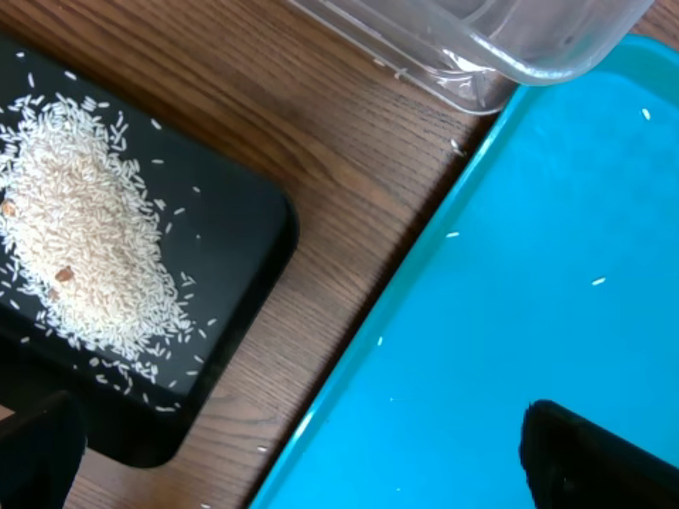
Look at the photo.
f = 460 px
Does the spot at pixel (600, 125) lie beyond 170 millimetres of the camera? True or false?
true

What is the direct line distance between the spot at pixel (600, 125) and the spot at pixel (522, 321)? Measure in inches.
4.5 inches

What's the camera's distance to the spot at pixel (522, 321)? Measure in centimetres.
27.6 centimetres

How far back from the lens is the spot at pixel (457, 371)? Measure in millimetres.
284 millimetres

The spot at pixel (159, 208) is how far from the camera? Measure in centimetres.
25.2 centimetres

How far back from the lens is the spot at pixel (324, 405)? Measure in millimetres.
289 millimetres

